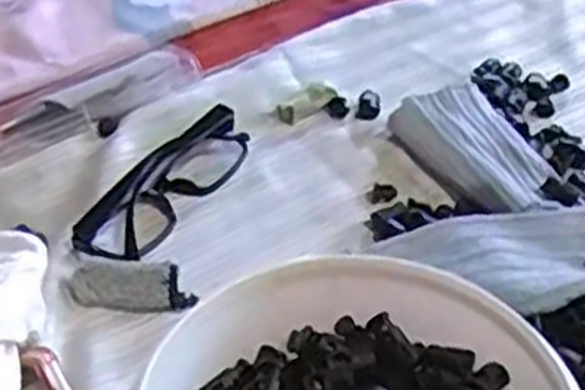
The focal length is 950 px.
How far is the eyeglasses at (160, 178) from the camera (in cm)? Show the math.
Edge pixels: (79, 252), (231, 109)
True size: about 12.0 cm
Size in the image = sqrt((231 - 79)^2 + (252 - 109)^2) = 209 px
Depth = focal length * true size / size in the image = 950 * 12.0 / 209 = 54.5 cm
